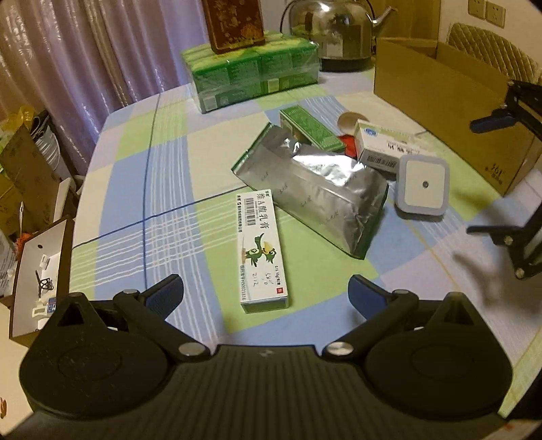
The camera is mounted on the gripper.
- distance camera to the small green box at pixel 310,129: 29.1 centimeters
- the foil pouch at pixel 315,190 or the cardboard box at pixel 440,98 in front: the foil pouch
- the long ointment box at pixel 262,250 distance to camera: 22.0 centimeters
- point-to-point distance the cardboard box at pixel 440,98–the spot at pixel 173,161: 44.0 centimeters
